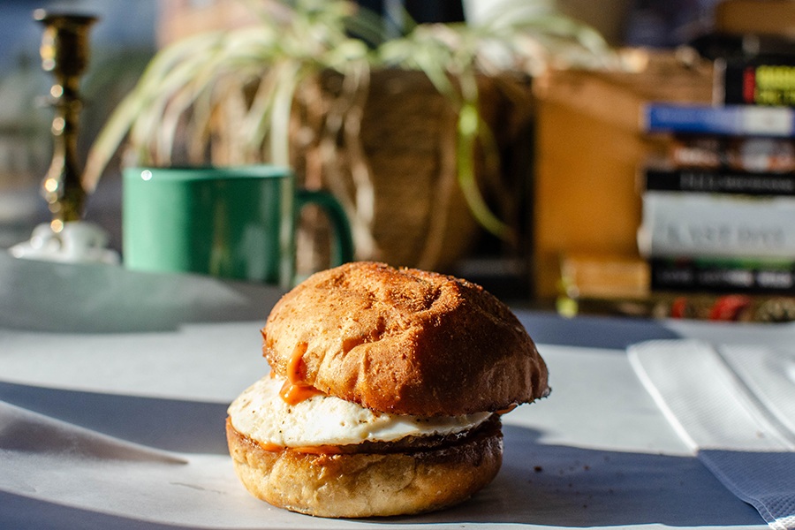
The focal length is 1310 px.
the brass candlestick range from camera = 739 millimeters
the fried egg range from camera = 478 millimeters
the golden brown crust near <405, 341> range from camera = 471 millimeters
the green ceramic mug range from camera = 681 millimeters
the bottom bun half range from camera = 472 millimeters
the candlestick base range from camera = 731 millimeters
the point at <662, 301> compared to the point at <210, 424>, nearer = the point at <210, 424>
